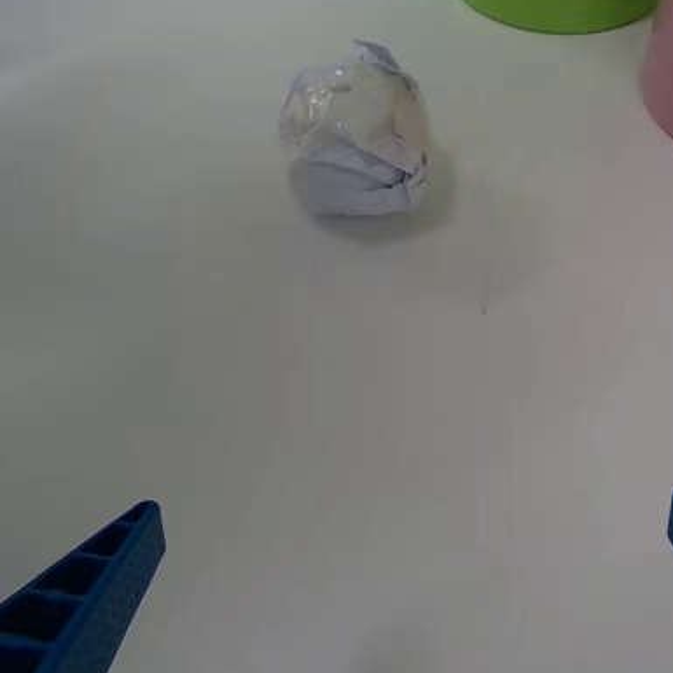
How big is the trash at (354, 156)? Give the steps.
Real size ~ 7.0 cm
Endpoints: (354, 58), (354, 214)
Apparent size = 214 - 58 = 156 px
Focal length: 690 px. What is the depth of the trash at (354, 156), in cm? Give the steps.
Depth = focal length * real size / apparent size = 690 * 7.0 / 156 = 31.0 cm
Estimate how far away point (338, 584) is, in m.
0.249
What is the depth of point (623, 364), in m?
0.299
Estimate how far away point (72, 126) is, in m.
0.399
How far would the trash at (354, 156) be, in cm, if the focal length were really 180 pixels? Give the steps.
Depth = focal length * real size / apparent size = 180 * 7.0 / 156 = 8.1 cm
